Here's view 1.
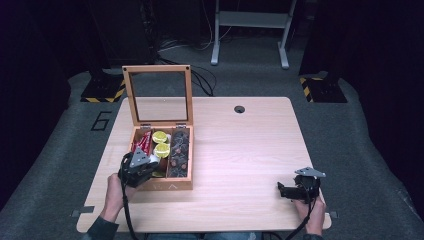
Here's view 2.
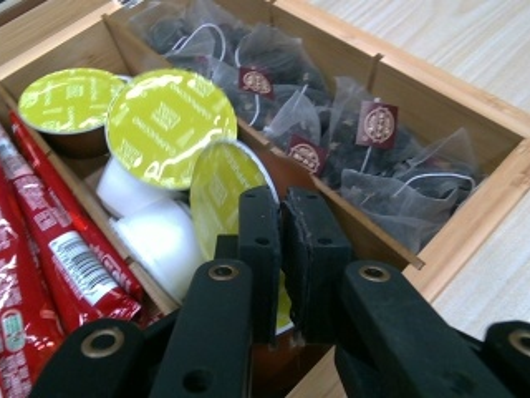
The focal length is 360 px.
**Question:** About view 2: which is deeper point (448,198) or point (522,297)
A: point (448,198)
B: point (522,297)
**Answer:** B

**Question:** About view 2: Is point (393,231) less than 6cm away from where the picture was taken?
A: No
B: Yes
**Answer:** A

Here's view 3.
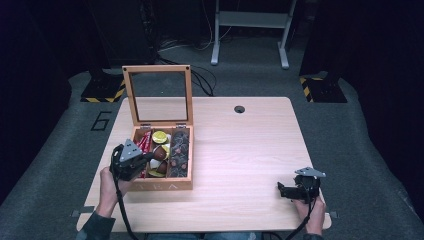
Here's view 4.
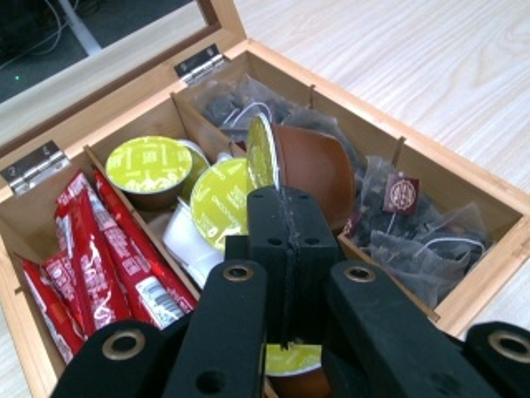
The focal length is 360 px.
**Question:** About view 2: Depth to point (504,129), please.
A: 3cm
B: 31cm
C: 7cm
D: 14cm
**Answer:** D

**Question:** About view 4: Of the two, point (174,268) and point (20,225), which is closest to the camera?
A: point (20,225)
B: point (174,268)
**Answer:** B

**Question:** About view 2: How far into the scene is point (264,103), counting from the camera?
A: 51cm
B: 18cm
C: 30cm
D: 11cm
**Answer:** B

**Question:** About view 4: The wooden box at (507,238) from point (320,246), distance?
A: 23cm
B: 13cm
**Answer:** B

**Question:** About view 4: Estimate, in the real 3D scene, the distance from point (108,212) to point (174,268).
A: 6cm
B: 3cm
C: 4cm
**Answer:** A

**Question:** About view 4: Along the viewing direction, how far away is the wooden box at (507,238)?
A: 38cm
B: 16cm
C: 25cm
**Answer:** B

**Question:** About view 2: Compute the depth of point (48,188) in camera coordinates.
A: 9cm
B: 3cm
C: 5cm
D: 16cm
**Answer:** D

